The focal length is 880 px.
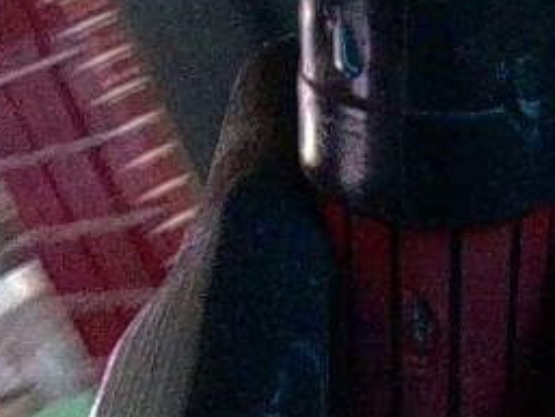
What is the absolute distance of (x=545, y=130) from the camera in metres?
0.06

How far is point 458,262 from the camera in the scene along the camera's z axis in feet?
0.22

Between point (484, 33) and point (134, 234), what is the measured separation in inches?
19.87

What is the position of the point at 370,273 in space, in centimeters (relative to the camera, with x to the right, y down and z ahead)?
(0.7, 0.5, 7.0)

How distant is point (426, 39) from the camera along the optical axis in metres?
0.06

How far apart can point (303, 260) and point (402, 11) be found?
0.02 metres

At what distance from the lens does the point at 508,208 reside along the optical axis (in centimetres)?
6.5

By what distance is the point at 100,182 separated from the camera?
549mm

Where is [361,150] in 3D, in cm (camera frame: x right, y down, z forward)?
(0.6, -0.4, 6.6)

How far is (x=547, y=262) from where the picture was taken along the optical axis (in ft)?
0.23

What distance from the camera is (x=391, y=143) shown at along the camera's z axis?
65 mm

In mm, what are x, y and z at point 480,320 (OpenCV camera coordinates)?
(16, 9, 69)

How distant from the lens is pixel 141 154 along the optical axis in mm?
523

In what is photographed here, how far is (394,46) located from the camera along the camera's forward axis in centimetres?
6.2
